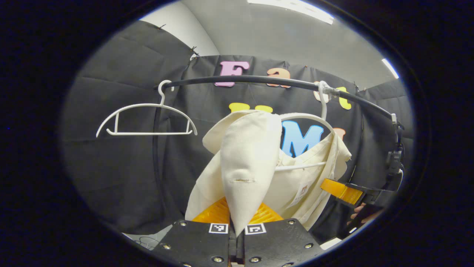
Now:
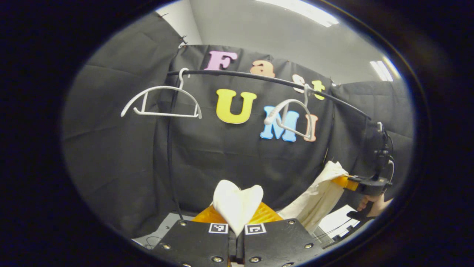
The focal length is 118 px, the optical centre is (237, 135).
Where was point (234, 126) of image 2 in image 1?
hidden
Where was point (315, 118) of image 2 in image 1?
[342, 131]
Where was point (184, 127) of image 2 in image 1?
[192, 144]
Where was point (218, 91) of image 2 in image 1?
[231, 105]
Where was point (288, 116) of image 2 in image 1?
[310, 132]
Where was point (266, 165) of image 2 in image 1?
hidden
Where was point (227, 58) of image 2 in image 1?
[239, 68]
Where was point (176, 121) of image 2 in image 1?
[185, 136]
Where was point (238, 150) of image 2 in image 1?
hidden
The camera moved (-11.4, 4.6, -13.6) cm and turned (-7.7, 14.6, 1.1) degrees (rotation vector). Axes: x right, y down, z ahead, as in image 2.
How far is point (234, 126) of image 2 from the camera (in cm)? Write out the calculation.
Match in image 1: hidden, so can't triangulate
Depth: about 93.0 cm
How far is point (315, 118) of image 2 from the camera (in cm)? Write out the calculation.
Match in image 1: (342, 131)
Lens distortion: too large to triangulate
Depth: about 103.0 cm
